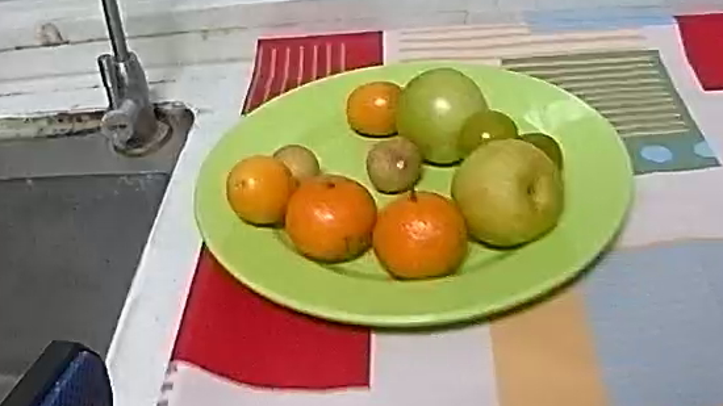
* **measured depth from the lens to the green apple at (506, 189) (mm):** 351
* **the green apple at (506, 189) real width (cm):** 4.7
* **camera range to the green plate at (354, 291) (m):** 0.339
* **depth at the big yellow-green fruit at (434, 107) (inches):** 16.3
